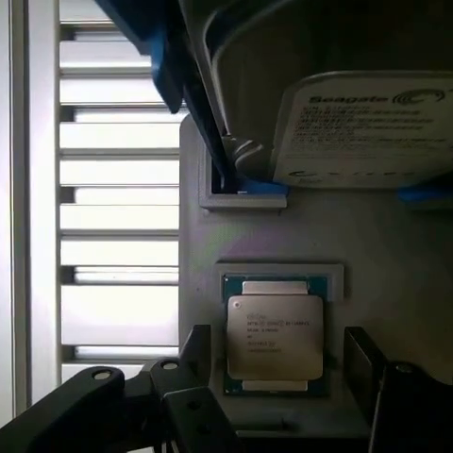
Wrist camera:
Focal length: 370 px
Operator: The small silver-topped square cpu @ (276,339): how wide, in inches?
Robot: Approximately 1.7 in.
